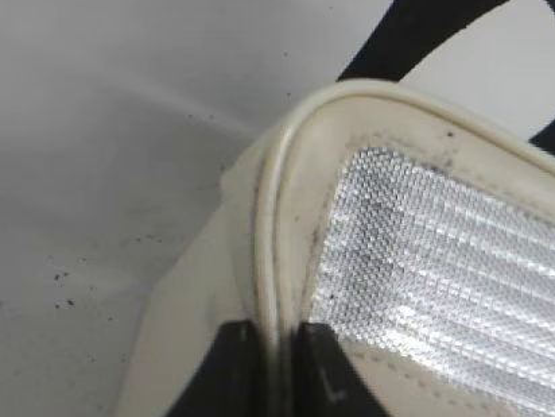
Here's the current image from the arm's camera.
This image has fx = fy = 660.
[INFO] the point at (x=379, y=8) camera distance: 0.33 m
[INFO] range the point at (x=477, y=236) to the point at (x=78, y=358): 0.16 m
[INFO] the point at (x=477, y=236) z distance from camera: 0.14 m
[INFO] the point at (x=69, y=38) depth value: 0.28 m
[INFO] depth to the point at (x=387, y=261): 0.13 m
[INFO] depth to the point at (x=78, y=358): 0.24 m
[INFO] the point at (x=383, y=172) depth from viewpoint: 0.14 m
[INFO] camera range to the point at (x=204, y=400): 0.09 m
